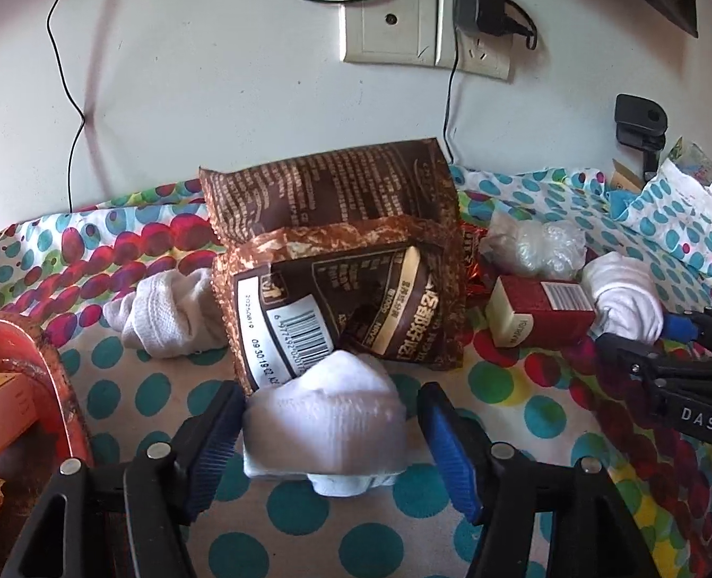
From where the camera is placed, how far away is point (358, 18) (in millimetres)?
200

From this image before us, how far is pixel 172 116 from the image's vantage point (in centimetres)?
22.6

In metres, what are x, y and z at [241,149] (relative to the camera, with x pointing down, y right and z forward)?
(-0.130, -0.103, 0.266)

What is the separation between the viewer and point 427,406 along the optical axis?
102 millimetres

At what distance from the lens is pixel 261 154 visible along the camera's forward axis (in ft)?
0.902

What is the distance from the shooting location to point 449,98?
10.45 inches

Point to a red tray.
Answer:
[43,356]

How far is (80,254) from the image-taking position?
0.696 feet

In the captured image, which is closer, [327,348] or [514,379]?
[327,348]

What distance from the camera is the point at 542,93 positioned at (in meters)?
0.276

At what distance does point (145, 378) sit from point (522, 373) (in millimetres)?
203

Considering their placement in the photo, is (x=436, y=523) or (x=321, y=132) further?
(x=321, y=132)

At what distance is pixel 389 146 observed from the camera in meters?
0.138

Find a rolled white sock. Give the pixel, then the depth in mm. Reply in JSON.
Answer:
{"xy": [324, 419], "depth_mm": 93}

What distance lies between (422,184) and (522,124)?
0.275 m

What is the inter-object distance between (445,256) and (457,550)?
0.126m

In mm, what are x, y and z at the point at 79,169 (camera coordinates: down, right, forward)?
(-124, -274, 222)

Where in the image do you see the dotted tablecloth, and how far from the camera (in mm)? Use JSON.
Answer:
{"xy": [362, 556], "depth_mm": 93}

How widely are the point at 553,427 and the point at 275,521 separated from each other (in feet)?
0.447

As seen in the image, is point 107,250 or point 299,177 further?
point 107,250
